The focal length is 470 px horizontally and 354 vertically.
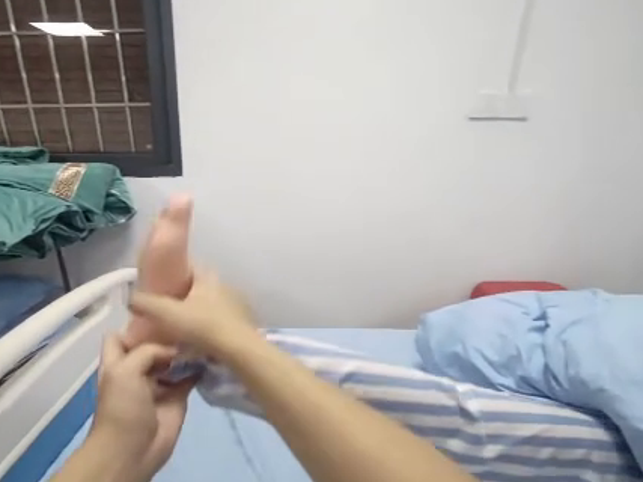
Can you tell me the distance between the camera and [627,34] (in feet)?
2.830

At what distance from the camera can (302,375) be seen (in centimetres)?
37.1

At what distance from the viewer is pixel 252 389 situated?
35.6 cm

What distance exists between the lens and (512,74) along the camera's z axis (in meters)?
0.941

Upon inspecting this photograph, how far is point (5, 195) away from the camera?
0.746 meters

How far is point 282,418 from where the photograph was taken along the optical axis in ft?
1.046

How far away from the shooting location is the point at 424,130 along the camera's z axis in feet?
3.398

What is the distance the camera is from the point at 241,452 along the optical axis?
1.987ft
